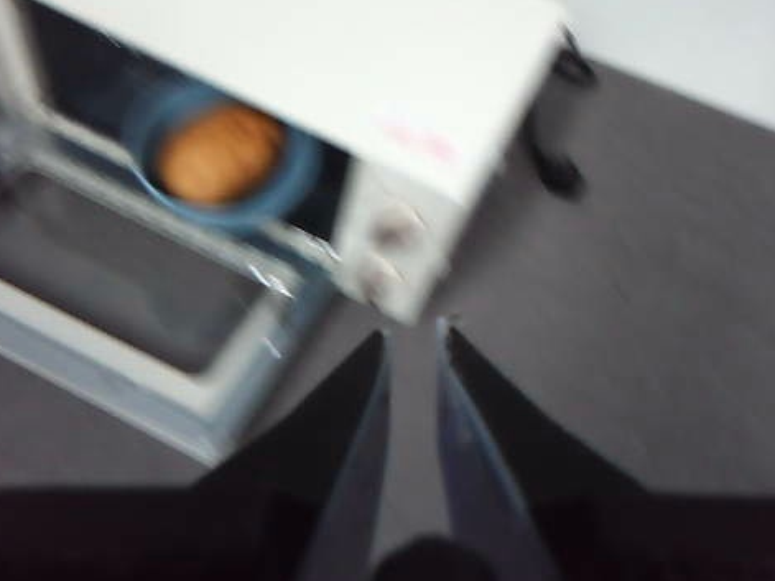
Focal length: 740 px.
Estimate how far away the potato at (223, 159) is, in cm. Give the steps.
Physical size ≈ 6.4 cm
Opposite edges: (198, 113), (244, 197)
Apparent size = sqrt((244 - 198)^2 + (197 - 113)^2) = 96 px
Distance from the camera = focal length * physical size / apparent size = 740 * 6.4 / 96 = 49.3 cm
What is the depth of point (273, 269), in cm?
56.8
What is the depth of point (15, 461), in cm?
49.3
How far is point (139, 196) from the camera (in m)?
0.57
